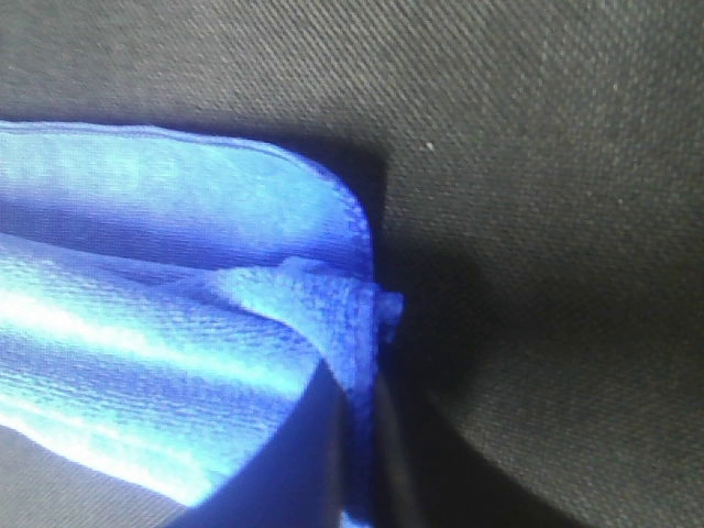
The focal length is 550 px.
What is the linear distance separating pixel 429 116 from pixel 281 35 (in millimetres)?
45

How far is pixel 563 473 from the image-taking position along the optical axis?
0.126 m

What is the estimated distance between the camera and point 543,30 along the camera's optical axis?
117mm

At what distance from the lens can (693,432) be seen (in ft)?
0.373

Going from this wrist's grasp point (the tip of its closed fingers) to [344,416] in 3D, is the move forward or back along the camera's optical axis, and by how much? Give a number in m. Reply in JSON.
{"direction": "back", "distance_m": 0.029}

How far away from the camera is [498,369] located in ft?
0.423

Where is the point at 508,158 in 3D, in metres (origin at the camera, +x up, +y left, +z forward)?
(0.019, -0.035, 0.123)

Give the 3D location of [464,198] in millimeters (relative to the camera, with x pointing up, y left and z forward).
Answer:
(11, -26, 128)

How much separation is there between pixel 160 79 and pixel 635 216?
0.128m

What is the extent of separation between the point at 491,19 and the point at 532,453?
3.88 inches

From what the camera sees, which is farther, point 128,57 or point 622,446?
point 128,57

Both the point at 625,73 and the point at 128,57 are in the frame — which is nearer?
the point at 625,73

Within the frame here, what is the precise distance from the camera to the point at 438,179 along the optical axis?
0.426 feet

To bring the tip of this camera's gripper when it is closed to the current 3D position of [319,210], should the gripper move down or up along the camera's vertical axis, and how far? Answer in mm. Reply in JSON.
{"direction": "up", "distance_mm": 40}

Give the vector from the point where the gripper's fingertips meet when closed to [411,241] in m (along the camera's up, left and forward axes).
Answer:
(0.032, -0.014, 0.012)

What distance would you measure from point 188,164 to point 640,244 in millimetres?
109

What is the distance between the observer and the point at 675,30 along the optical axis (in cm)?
10.8

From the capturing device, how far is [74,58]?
0.169 meters

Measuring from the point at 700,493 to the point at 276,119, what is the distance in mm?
129

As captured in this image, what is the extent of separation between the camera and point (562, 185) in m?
0.119

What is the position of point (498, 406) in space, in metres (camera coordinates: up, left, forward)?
(-0.038, -0.035, 0.130)

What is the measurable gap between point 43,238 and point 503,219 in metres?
0.133

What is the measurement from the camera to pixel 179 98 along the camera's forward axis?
15.6 centimetres

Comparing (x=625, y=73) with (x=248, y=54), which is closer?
(x=625, y=73)

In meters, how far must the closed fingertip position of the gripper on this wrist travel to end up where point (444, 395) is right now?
0.026
